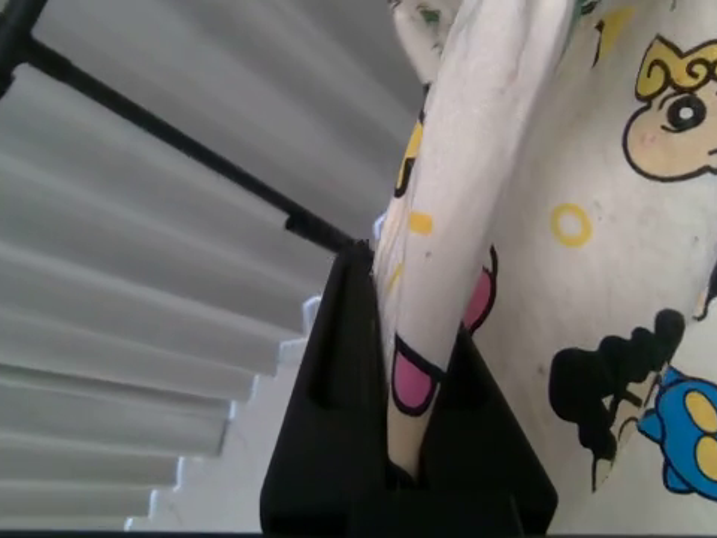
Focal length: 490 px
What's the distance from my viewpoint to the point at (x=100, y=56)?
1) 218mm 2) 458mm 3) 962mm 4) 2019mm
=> 3)
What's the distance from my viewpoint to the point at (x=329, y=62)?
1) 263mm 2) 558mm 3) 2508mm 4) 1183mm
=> 4)
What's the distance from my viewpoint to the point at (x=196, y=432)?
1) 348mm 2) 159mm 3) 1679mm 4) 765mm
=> 3)
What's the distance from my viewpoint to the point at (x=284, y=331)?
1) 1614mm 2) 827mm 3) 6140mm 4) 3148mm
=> 1)
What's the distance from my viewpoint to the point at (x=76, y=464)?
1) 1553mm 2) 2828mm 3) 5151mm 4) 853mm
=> 1)
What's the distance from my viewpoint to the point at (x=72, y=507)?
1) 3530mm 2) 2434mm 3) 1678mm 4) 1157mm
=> 3)
